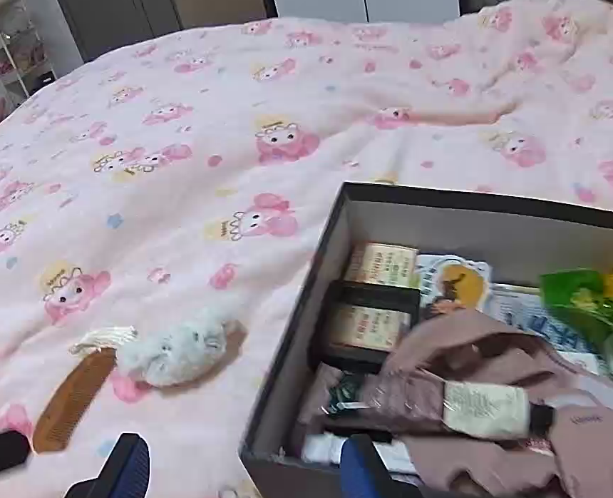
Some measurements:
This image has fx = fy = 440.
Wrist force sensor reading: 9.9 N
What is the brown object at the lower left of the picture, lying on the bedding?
It is a brown comb.
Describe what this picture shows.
An open box holding a crumpled cloth, a tube and small packets sits on a pink cartoon-print bedspread, with a comb and a pale fluffy item beside it.
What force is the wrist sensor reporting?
The wrist sensor is reporting 9.9 N.
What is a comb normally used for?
A comb is normally used for untangling and tidying hair.
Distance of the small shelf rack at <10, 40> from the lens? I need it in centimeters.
187
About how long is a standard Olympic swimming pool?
A standard Olympic swimming pool is 50 metres long.
